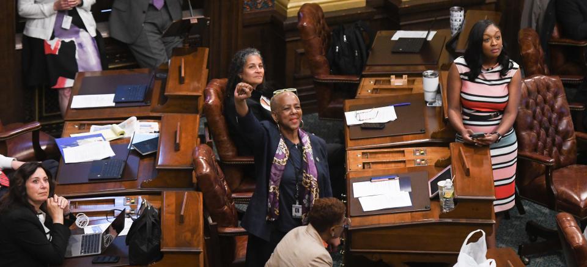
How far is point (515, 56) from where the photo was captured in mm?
17266

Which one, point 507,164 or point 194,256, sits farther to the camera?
point 507,164

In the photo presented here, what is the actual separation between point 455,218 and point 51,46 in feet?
17.1

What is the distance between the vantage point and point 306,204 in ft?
27.4

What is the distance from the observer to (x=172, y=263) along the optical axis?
8172 mm

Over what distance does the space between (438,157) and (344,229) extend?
974 mm

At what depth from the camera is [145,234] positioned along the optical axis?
8.16 meters

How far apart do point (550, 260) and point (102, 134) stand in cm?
298

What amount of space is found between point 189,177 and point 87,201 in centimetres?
68

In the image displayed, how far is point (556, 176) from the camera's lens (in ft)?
35.5

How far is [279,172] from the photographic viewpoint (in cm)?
828

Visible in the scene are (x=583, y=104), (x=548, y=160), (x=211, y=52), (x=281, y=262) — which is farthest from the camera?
(x=211, y=52)

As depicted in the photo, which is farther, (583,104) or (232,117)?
(583,104)

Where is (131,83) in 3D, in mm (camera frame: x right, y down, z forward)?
(-1151, -357, 11867)

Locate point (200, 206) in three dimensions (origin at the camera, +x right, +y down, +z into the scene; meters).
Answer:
(-0.49, 0.38, 8.68)

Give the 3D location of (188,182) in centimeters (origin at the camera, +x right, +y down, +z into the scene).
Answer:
(-62, 29, 981)

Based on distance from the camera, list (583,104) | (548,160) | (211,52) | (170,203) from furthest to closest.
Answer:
1. (211,52)
2. (583,104)
3. (548,160)
4. (170,203)

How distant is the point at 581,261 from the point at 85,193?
3359 millimetres

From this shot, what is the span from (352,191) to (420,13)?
22.0 feet

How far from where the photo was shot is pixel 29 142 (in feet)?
37.3

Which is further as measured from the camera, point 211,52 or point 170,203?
point 211,52

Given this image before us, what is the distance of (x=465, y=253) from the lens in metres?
7.65

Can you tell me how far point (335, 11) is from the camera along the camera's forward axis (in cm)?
1495
